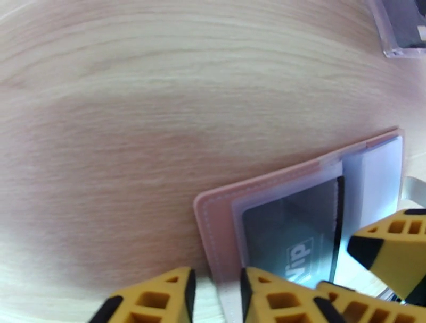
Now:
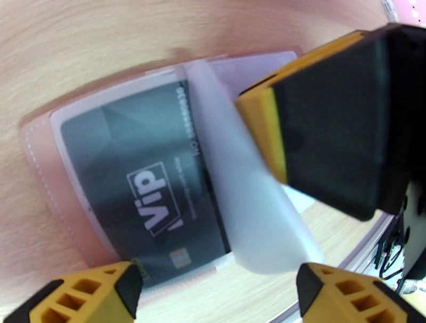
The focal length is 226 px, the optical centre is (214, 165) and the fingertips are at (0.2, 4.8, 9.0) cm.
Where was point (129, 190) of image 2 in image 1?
[285, 259]
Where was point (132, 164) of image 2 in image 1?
[292, 240]
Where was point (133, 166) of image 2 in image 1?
[293, 241]
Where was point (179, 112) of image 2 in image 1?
[333, 201]
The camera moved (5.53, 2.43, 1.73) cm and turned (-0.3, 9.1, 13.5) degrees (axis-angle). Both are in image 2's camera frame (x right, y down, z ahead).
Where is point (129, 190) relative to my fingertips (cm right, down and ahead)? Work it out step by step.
Match in image 1: (285, 259)
Lens distortion: too large to triangulate
Depth: about 8.4 cm
Right of the camera: about -3.4 cm
Down from the camera: about 1.0 cm
From the fingertips = (right, down, depth) - fingertips = (-3.4, 1.0, 8.4) - (0.2, 4.8, 9.0) = (-3.6, -3.8, -0.6) cm
Would closing now pinch that exact spot? no
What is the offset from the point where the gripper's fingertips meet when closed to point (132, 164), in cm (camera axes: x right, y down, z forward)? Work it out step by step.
Match in image 1: (292, 240)
Lens distortion: too large to triangulate
Depth: about 8.2 cm
Right of the camera: about -3.2 cm
Down from the camera: about 0.0 cm
From the fingertips = (right, down, depth) - fingertips = (-3.2, 0.0, 8.2) - (0.2, 4.8, 9.0) = (-3.4, -4.8, -0.8) cm
Would closing now pinch that exact spot? no
